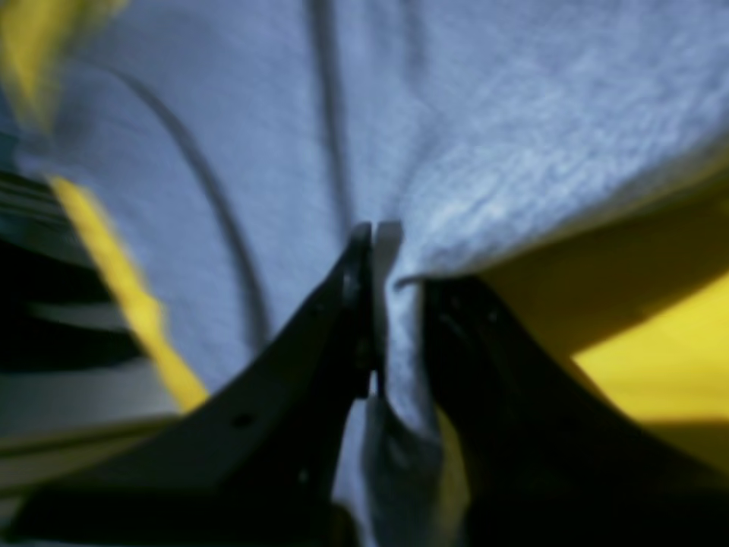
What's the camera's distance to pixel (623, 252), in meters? 0.137 m, roughly.
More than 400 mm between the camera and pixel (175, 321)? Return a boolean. false
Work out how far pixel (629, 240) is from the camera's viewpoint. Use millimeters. Its depth is about 136 mm.
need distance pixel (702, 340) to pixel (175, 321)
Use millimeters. 260 mm
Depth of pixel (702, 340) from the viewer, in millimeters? I'd estimate 122 mm.
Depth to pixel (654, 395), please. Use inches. About 5.0 in.
